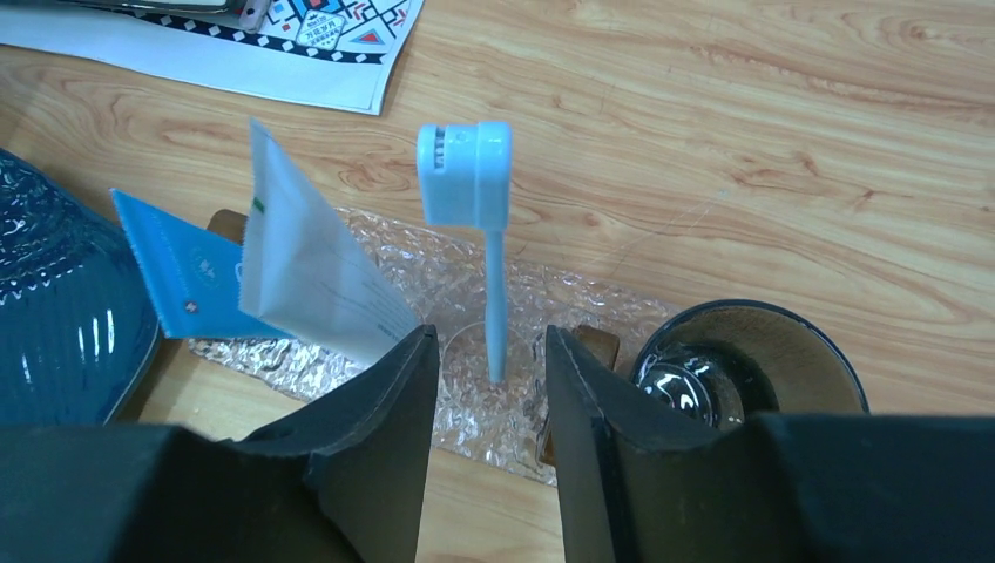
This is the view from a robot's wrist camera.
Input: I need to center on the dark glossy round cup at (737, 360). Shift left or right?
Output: right
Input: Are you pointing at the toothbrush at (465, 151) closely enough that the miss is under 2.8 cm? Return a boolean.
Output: false
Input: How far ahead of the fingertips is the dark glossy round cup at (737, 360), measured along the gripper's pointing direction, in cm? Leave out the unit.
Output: 3.0
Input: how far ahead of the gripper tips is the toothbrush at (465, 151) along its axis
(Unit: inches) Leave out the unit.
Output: 0.4
